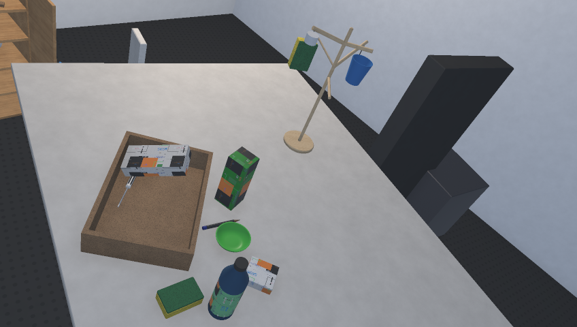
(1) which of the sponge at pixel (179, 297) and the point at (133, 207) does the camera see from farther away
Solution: The point at (133, 207)
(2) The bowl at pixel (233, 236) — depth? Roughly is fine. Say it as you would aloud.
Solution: One hundred twenty centimetres
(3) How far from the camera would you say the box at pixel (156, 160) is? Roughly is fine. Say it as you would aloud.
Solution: One hundred twenty centimetres
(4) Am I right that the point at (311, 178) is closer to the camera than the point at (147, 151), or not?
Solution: No
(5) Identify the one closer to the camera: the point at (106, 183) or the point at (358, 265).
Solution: The point at (106, 183)
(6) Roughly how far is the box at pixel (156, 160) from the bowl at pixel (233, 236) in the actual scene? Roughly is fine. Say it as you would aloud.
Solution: Thirty centimetres
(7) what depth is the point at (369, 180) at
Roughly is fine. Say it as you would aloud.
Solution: One hundred sixty centimetres
